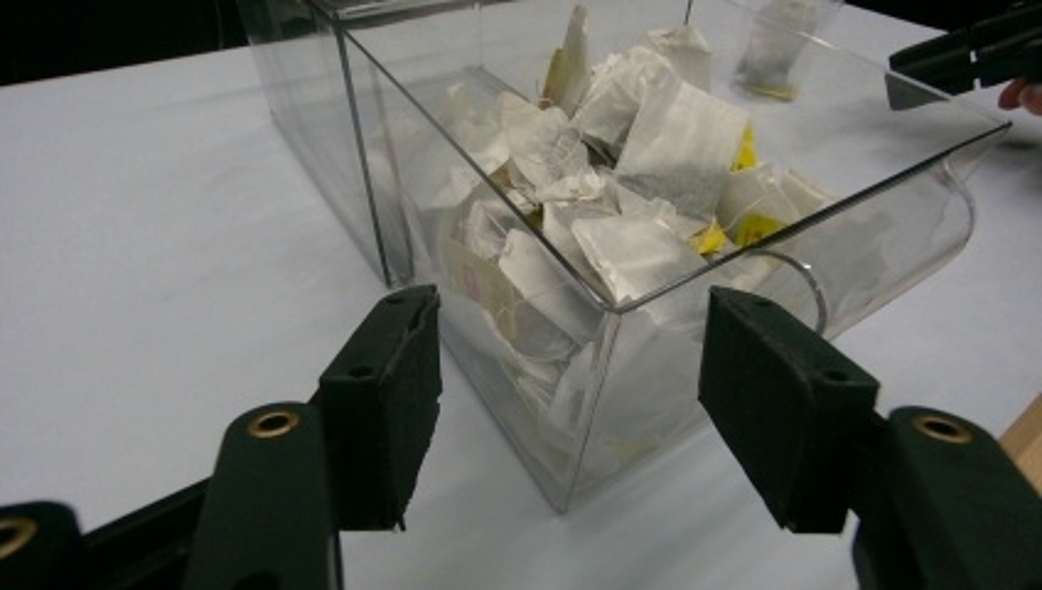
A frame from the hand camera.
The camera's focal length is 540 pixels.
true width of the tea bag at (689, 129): 0.038 m.
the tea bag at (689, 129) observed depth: 0.196 m.
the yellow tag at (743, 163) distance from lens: 0.209 m.
